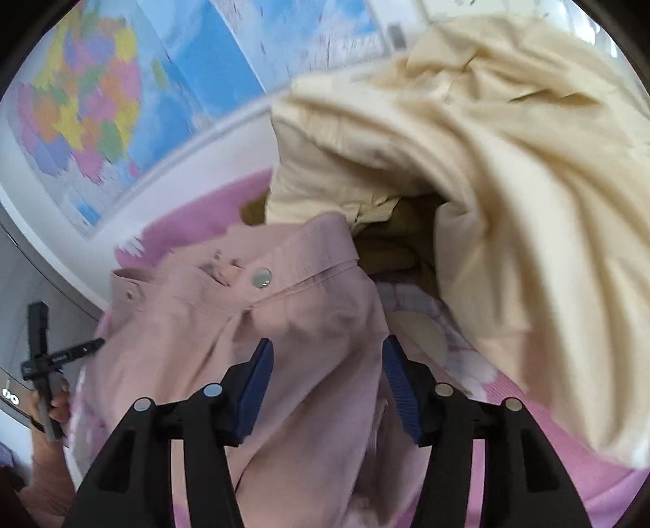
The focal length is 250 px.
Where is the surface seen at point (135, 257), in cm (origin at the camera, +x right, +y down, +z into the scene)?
(-51.2, -5.5, 52.2)

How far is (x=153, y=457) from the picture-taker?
39 mm

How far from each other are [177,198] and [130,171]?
0.384 feet

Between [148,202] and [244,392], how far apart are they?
1.577 ft

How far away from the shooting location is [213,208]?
0.343 m

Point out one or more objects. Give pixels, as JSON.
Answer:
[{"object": "map", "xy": [81, 114]}, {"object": "trousers", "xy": [195, 337]}]

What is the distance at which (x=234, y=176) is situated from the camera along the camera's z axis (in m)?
0.315

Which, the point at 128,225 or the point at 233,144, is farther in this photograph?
the point at 128,225

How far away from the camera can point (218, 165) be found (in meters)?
0.301

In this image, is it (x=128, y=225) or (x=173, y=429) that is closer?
(x=173, y=429)

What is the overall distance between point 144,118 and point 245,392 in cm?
38.6

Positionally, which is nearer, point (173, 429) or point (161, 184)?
point (173, 429)

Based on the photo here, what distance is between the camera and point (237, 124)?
24.4 centimetres

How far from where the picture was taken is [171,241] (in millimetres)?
422

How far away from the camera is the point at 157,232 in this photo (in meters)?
0.421

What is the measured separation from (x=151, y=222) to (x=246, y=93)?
1.175ft

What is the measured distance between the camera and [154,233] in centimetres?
42.8

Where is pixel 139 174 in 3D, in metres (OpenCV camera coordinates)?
(-0.329, -0.183, 0.319)
